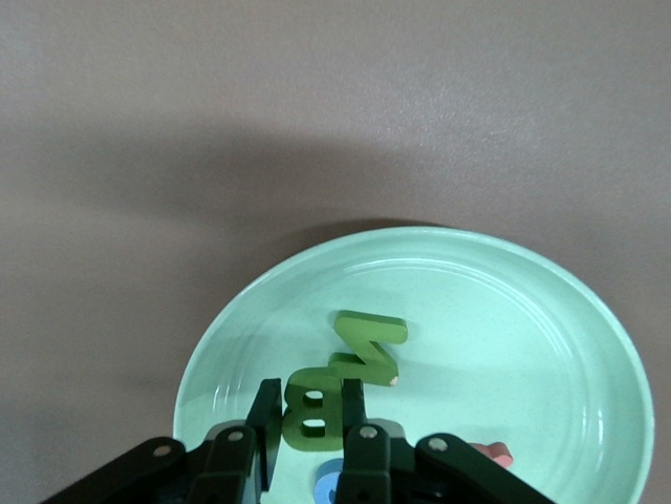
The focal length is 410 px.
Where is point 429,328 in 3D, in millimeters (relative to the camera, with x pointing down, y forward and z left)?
(32, 174, -39)

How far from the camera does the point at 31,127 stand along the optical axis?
0.531 ft

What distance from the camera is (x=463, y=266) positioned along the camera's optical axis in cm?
16.3

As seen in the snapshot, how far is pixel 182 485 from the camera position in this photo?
10.5cm

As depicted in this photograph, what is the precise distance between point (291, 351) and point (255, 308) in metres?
0.03

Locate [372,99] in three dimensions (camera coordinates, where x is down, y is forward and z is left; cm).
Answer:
(-5.9, 15.6, -1.3)

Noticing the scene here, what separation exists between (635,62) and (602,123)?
2.3 cm

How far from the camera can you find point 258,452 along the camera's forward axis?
0.12 meters

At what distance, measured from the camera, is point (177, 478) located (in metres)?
0.10

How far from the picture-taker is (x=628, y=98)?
0.502 feet

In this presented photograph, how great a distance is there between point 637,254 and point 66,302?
24.8 cm

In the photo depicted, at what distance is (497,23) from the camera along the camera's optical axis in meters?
0.15

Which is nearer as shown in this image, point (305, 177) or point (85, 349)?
point (305, 177)

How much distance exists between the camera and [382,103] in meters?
0.16

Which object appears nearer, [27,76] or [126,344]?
[27,76]

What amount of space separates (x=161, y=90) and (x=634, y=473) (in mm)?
244
